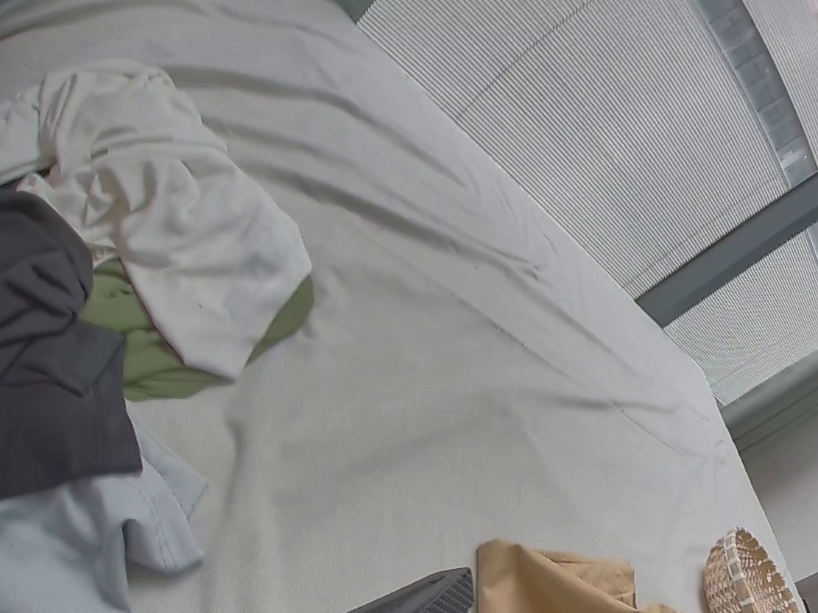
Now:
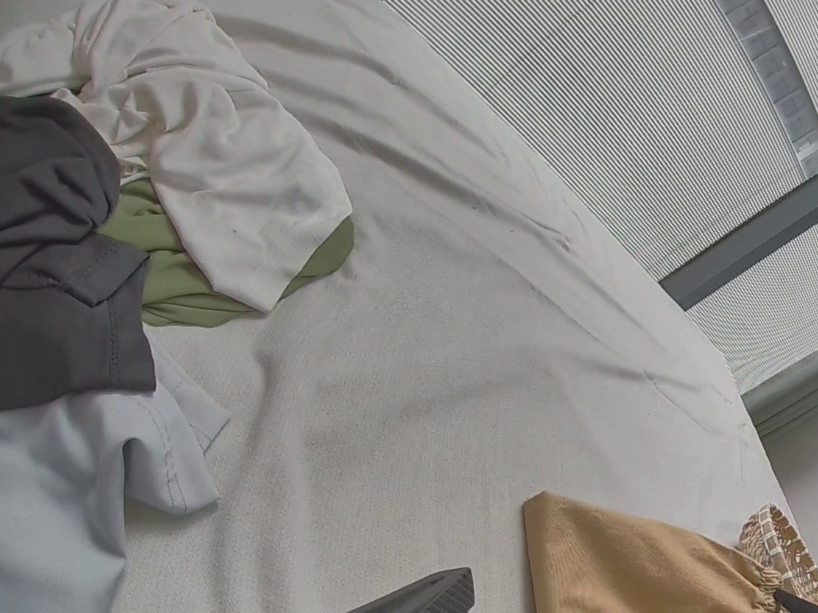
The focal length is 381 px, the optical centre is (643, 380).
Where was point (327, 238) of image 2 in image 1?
[287, 300]
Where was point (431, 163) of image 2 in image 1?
[395, 204]
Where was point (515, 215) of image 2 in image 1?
[481, 249]
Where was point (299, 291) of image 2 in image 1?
[263, 355]
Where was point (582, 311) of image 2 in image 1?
[547, 343]
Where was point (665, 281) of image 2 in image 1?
[647, 295]
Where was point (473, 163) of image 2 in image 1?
[439, 197]
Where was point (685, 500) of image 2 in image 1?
[649, 527]
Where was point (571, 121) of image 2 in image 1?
[545, 143]
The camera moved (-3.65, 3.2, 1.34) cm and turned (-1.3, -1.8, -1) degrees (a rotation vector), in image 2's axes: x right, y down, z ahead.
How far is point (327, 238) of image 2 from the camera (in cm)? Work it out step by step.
Match in image 1: (287, 300)
Lens distortion: too large to triangulate
Depth by eye ≈ 21.4 cm
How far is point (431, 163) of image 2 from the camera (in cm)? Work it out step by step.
Match in image 1: (395, 204)
Lens distortion: too large to triangulate
Depth by eye ≈ 39.9 cm
